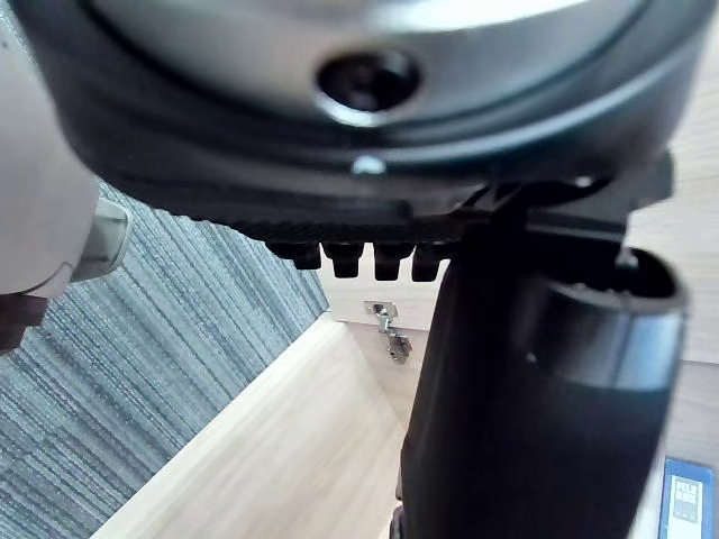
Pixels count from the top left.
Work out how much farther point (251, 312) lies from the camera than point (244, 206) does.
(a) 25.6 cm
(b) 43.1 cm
(b)

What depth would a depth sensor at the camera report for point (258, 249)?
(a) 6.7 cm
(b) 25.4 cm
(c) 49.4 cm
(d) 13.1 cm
(c)

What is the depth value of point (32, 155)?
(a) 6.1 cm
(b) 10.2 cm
(b)

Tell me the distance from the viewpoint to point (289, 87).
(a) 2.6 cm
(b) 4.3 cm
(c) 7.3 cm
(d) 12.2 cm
(b)

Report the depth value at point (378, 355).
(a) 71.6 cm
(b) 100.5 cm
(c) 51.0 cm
(c)

